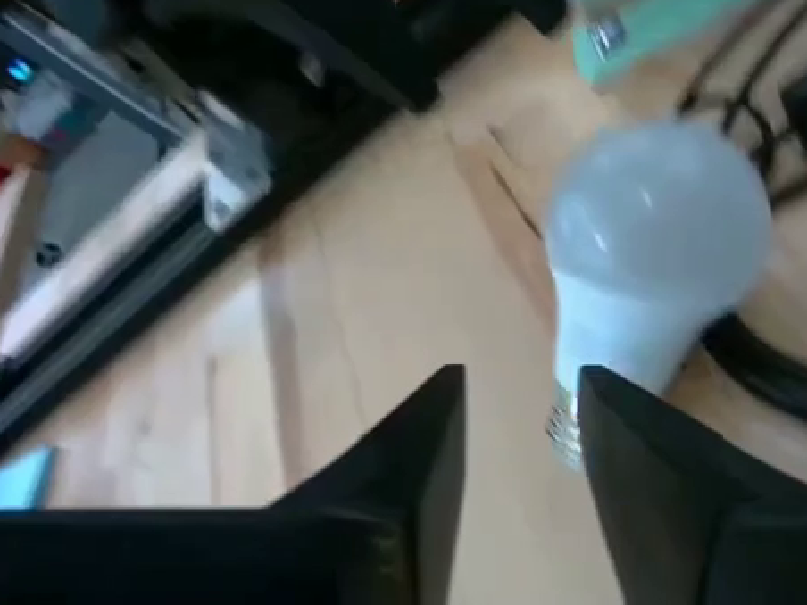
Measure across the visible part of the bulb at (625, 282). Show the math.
Actual span ≈ 4.9 cm
Edge pixels: (549, 216), (694, 341)
Span in pixels = √((694 - 549)² + (341 - 216)²) = 191 px
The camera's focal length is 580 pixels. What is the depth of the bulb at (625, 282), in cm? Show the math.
Depth = focal length × actual span / span in pixels = 580 × 4.9 / 191 = 14.9 cm
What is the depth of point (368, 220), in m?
0.29
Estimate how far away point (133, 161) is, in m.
2.17
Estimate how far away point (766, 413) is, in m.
0.16
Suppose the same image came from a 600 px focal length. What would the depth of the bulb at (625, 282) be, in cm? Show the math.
Depth = focal length × actual span / span in pixels = 600 × 4.9 / 191 = 15.4 cm
